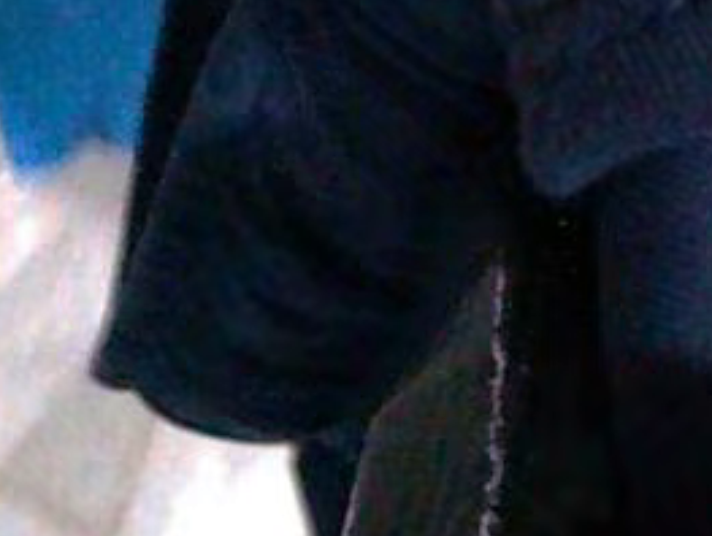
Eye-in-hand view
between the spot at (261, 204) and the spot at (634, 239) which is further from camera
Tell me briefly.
Farther: the spot at (261, 204)
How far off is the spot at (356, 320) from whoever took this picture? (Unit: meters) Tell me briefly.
It's about 0.126 m away.
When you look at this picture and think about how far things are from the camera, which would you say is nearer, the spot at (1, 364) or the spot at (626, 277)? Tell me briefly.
The spot at (626, 277) sits closer.
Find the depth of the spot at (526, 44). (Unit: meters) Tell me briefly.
It's 0.070 m away.
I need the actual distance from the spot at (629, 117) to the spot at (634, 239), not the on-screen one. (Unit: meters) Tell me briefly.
roughly 0.008 m
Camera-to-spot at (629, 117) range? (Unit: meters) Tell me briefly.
I'd estimate 0.065 m.
